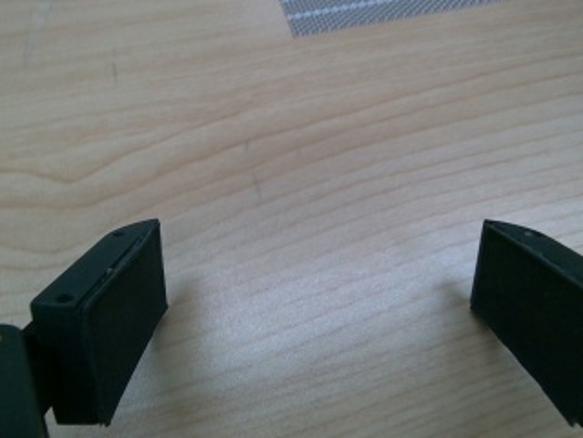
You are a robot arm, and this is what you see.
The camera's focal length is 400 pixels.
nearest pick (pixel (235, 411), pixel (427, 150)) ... pixel (235, 411)
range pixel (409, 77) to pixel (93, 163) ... 11.4 cm
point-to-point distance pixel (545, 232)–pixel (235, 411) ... 9.8 cm
